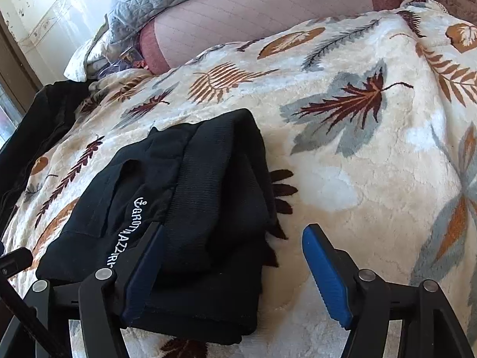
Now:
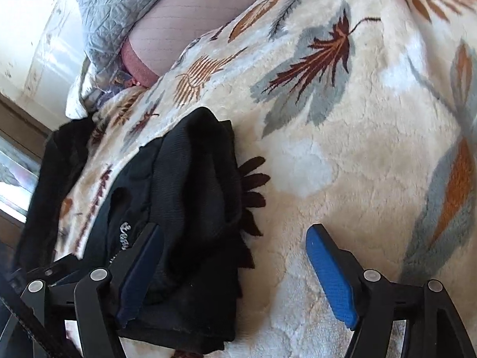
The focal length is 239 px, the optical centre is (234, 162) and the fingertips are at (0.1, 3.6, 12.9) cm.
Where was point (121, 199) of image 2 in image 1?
[132, 172]
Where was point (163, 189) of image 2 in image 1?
[197, 173]
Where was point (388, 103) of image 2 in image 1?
[409, 155]
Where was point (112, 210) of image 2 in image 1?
[120, 180]
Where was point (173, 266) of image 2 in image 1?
[209, 250]
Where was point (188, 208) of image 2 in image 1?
[222, 200]
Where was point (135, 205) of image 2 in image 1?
[155, 182]
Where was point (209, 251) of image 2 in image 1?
[238, 244]
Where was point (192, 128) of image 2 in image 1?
[237, 125]
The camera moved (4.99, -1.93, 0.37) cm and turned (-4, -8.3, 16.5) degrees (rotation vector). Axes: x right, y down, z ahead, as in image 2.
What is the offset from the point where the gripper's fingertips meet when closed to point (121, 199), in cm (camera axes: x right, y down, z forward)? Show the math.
Same point in image 1: (132, 172)
Lens distortion: too large to triangulate
Depth ≈ 19.4 cm
Right of the camera ≈ -10.0 cm
Down from the camera ≈ 3.2 cm
Offset = (right, down, depth) - fingertips = (-10.0, 3.2, 19.4) - (0.1, 3.6, 12.9) = (-10.1, -0.4, 6.5) cm
Between the fingers? no
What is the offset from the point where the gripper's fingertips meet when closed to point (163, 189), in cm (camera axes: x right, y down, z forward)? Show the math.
Same point in image 1: (197, 173)
Lens distortion: small
Without the rotation = (197, 173) rotated by (4, 8.3, -16.5) degrees = (234, 161)
Parallax in x = 234 - 163 = 71 px
Pixels from centre = 234 - 234 = 0 px
Depth = (focal length * move right - pixels from centre * move ahead) / parallax = (239 * 4.99 - 0 * 0.37) / 71 = (1192.61 - 0) / 71 = 1192.61 / 71 = 16.8 cm
Right of the camera = (x - centre x) * depth / focal length = (163 - 234) * 16.8 / 239 = -5.0 cm
Down from the camera = (y - centre y) * depth / focal length = (189 - 162) * 16.8 / 239 = 1.9 cm
Offset = (right, down, depth) - fingertips = (-5.0, 1.9, 16.8) - (0.1, 3.6, 12.9) = (-5.1, -1.7, 3.9) cm
Between the fingers? no
